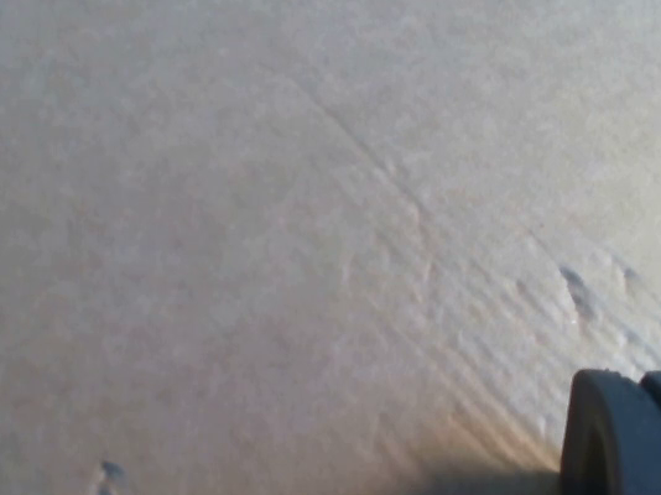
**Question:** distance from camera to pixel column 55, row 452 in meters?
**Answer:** 0.093 m

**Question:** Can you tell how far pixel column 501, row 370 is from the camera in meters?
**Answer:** 0.120 m

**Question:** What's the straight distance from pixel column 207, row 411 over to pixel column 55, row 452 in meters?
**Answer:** 0.019 m

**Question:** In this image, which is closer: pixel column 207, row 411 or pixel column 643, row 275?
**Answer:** pixel column 207, row 411

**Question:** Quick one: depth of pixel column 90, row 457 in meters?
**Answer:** 0.094 m

